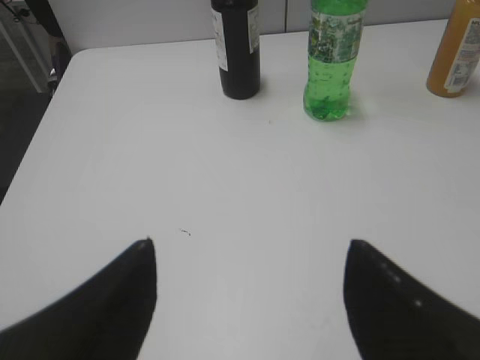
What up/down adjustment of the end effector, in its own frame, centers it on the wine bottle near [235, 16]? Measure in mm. Up: 88 millimetres
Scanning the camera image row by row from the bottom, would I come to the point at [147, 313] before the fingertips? Yes
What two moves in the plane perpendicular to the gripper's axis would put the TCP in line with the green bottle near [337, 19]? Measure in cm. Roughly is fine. Right: 9 centimetres, then up: 8 centimetres
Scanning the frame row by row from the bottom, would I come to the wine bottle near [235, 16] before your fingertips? No
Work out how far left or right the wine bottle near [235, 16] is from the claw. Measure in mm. Left: 12 millimetres
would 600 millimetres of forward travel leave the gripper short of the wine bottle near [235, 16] No
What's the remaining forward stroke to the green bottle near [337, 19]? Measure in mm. 307 millimetres
